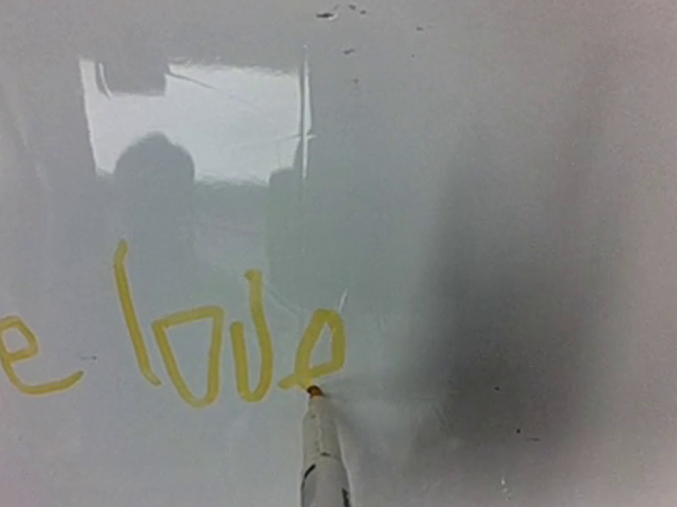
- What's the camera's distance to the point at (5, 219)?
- The point at (5, 219) sits about 0.144 m away.
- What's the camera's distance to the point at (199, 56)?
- The point at (199, 56) sits about 0.128 m away.
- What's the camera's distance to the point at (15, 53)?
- The point at (15, 53) sits about 0.129 m away.
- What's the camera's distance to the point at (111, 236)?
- The point at (111, 236) sits about 0.144 m away.
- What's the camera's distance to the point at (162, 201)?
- The point at (162, 201) sits about 0.140 m away.
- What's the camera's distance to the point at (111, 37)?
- The point at (111, 37) sits about 0.127 m away.
